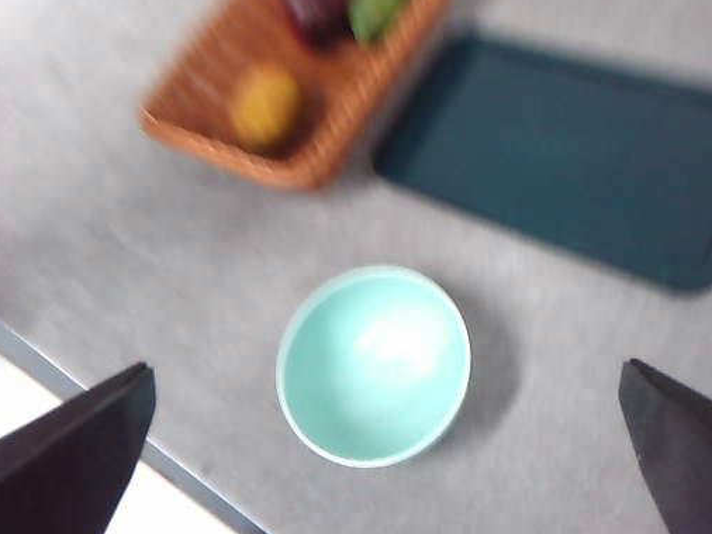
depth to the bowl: 42.7 centimeters
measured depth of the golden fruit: 50.8 centimeters
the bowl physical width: 12.1 centimeters
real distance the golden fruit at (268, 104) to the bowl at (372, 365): 22.5 centimeters
